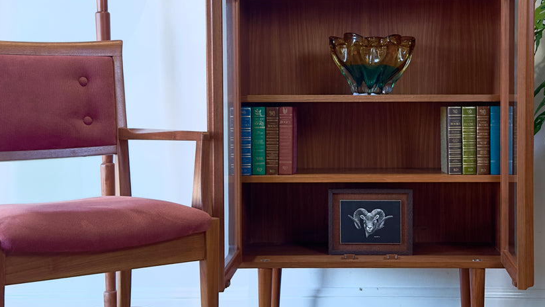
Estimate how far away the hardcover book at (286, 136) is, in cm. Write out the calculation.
Edges: (287, 106), (287, 174)
Actual span ≈ 20.4 cm
Apparent span = 174 − 106 = 68 px
Focal length ≈ 680 px
Distance from the camera = focal length × actual span / apparent span = 680 × 20.4 / 68 = 204.0 cm
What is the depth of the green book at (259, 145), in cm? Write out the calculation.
Edges: (258, 106), (258, 175)
Actual span ≈ 20.5 cm
Apparent span = 175 − 106 = 69 px
Distance from the camera = focal length × actual span / apparent span = 680 × 20.5 / 69 = 202.0 cm
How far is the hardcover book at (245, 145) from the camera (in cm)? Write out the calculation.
Edges: (245, 106), (246, 175)
Actual span ≈ 20.6 cm
Apparent span = √((246 − 245)² + (175 − 106)²) = 69 px
Distance from the camera = focal length × actual span / apparent span = 680 × 20.6 / 69 = 203.0 cm
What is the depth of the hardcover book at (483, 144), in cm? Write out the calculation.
Edges: (483, 105), (482, 174)
Actual span ≈ 20.6 cm
Apparent span = √((483 − 482)² + (174 − 105)²) = 69 px
Distance from the camera = focal length × actual span / apparent span = 680 × 20.6 / 69 = 203.0 cm
